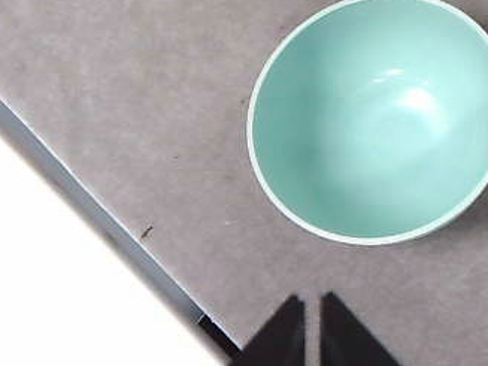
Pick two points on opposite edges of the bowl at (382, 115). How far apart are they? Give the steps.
Physical span ≈ 12.4 cm
Edge pixels: (284, 215), (477, 22)
Span in the image = √((477 − 284)² + (215 − 22)²) = 273 px
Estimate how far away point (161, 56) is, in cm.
41.4
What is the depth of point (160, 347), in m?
0.35
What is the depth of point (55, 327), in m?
0.38
